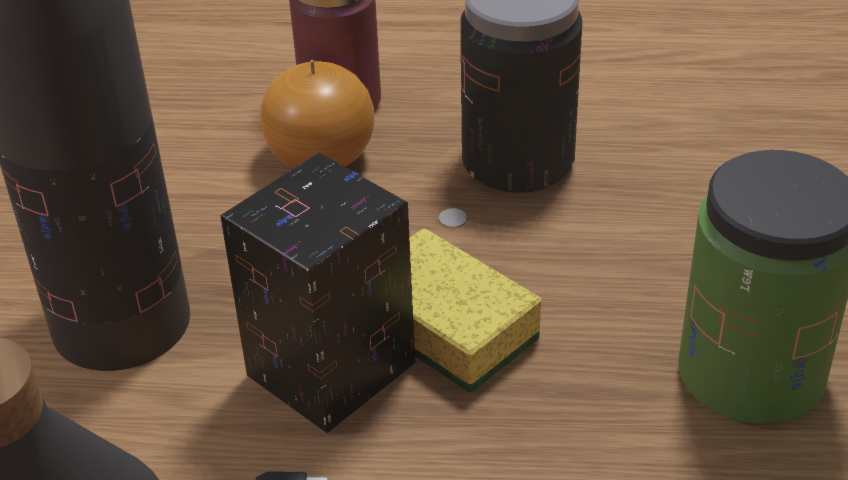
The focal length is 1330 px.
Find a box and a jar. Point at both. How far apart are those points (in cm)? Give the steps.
Box: pixel (322, 288), depth ~ 70.2 cm
Jar: pixel (766, 286), depth ~ 69.2 cm
Gap across the image ~ 23.2 cm
Depth gap = 70.2 - 69.2 = 1.0 cm
Distance = sqrt(gap across the image**2 + depth gap**2) = sqrt(23.2**2 + 1.0**2) = 23.2 cm
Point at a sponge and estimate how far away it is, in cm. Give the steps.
Position in the image: (467, 313)
Edge pixels: (428, 364), (487, 266)
Apparent size = sqrt((487 - 428)**2 + (364 - 266)**2) = 114 px
True size ~ 7.1 cm
Depth = focal length * true size / apparent size = 1330 * 7.1 / 114 = 82.8 cm
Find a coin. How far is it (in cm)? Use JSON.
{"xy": [452, 218], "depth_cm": 91.2}
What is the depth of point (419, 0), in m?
1.140
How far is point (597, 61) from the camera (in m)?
1.059
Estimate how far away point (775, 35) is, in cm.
108.1
